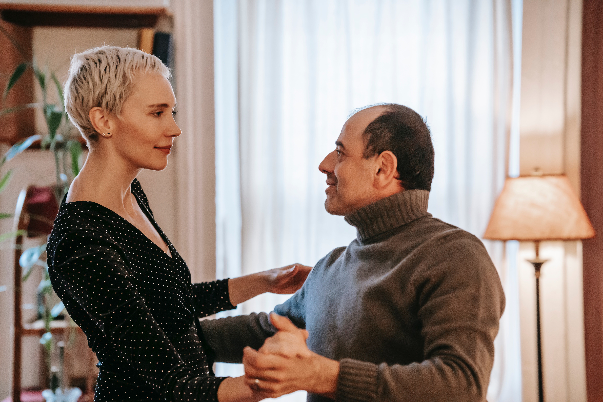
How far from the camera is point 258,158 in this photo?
2566 millimetres

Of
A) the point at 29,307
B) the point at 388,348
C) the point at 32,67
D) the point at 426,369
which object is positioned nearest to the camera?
the point at 426,369

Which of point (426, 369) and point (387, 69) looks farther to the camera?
point (387, 69)

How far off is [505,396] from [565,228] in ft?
3.53

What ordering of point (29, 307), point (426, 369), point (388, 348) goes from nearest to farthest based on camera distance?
point (426, 369)
point (388, 348)
point (29, 307)

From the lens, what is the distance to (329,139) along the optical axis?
2592mm

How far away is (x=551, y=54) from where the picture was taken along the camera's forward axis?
8.42ft

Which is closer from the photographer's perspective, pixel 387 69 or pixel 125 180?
pixel 125 180

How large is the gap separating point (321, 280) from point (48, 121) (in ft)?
4.79

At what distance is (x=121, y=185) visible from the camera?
3.70 ft

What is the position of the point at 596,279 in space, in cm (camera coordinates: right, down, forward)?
(161, 43, 255)

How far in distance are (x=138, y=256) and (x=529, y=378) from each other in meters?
2.38

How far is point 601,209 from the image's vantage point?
2518 millimetres

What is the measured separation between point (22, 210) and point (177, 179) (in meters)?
0.74

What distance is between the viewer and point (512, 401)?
2621 mm

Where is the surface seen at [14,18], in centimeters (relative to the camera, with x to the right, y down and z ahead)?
(-150, -95, 243)

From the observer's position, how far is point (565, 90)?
2580 millimetres

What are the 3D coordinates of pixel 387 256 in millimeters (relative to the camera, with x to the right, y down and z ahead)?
(192, 125, 1047)

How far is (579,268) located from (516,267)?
32 centimetres

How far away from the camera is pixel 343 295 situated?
1.07 meters

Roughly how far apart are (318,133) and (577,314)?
1.74 meters

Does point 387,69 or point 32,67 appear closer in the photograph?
point 32,67

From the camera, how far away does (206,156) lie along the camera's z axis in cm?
253
